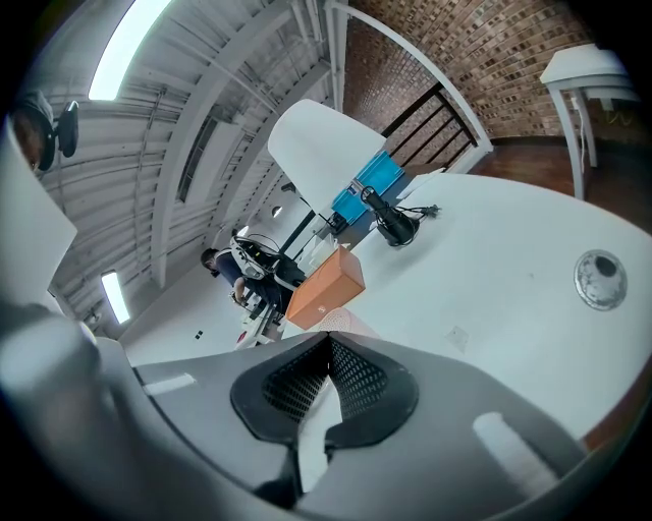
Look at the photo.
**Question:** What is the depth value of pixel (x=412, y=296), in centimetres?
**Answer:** 23.6

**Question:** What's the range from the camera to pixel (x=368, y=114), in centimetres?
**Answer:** 283.3

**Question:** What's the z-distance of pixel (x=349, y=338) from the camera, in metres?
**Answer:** 0.091

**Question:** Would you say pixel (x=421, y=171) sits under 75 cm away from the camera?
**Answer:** yep

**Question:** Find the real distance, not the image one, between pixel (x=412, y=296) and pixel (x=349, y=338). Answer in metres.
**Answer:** 0.195

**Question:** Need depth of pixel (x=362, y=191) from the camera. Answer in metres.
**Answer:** 0.333

